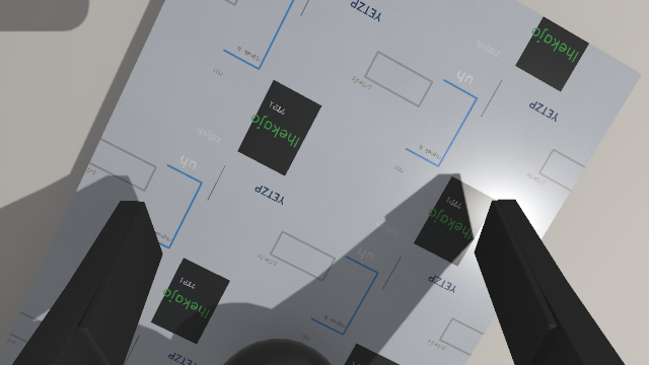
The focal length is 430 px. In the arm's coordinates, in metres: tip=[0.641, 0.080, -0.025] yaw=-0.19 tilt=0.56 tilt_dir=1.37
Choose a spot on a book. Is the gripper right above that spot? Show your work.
Book: pixel (333, 171)
Spot straight below the gripper: (318, 217)
Error right in the picture ~ 0.004 m
Error up in the picture ~ 0.014 m
Picture right, in the arm's axes = (cos(yaw), sin(yaw)) = (cos(-0.19), sin(-0.19)) = (0.982, -0.189)
Picture up, in the arm's axes = (-sin(yaw), cos(yaw)) = (0.189, 0.982)
Move = error right * picture right + error up * picture up = 0.004 * (0.982, -0.189) + 0.014 * (0.189, 0.982) = (0.007, 0.013) m
Target = tip + move = (0.641, 0.080) + (0.007, 0.013) = (0.648, 0.093) m
Distance to move = sqrt(0.007**2 + 0.013**2) = 0.015 m
Lined up (within 0.02 m)? 0.015 < 0.02, so yes
